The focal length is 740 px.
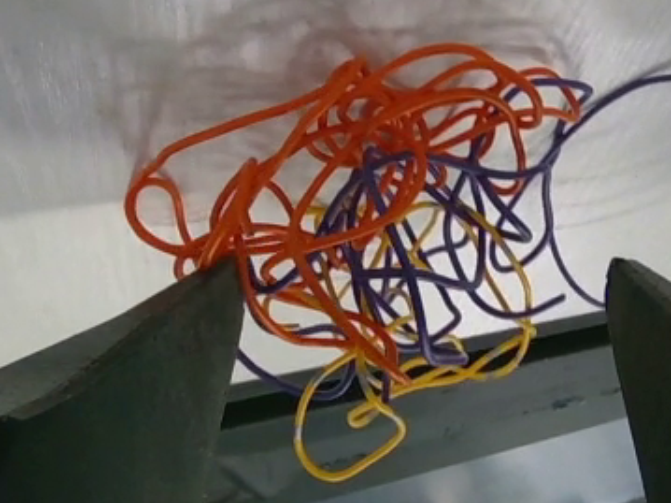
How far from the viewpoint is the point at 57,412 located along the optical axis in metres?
0.083

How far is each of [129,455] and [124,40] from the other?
0.220ft

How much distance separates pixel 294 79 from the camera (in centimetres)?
14.3

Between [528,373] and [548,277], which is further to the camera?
[528,373]

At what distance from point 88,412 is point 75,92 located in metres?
0.066

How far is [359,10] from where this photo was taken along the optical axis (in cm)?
13.2

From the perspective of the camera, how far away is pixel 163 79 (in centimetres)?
13.5

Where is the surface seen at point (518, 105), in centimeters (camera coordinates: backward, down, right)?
(-16.5, -3.4, 4.3)

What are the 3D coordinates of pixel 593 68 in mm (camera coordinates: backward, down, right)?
(-163, -43, 60)

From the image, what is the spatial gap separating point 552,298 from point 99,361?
211 millimetres

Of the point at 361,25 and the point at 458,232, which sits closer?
the point at 361,25

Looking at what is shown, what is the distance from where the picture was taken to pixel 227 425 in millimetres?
291

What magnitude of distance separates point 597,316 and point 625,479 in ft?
1.505

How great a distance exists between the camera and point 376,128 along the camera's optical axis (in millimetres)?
146

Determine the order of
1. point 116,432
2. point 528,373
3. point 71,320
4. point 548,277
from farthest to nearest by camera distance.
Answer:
point 528,373
point 548,277
point 71,320
point 116,432

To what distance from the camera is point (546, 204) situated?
212mm

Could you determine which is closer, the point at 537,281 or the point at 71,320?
the point at 71,320

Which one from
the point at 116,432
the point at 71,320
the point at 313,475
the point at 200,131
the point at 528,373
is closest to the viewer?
the point at 116,432

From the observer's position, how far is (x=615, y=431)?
0.498 meters

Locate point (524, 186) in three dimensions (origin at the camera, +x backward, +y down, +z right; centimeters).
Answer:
(-19.8, -1.8, 5.2)

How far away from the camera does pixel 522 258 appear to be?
9.39 inches

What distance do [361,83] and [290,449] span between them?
220mm

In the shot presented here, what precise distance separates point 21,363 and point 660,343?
9.1cm
